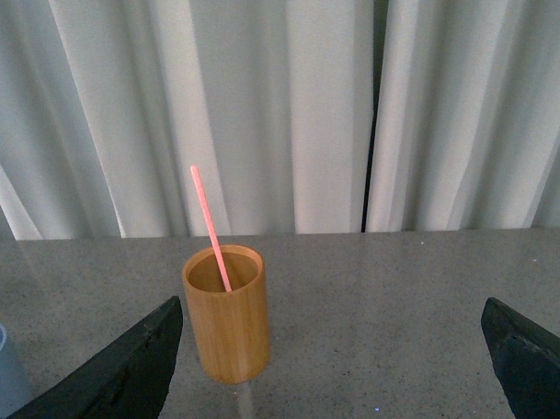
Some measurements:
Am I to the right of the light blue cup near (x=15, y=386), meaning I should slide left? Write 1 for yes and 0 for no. 1
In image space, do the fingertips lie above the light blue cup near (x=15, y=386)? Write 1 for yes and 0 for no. 1
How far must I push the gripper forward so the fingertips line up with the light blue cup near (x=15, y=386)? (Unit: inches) 6
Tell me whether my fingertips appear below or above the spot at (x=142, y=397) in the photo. above
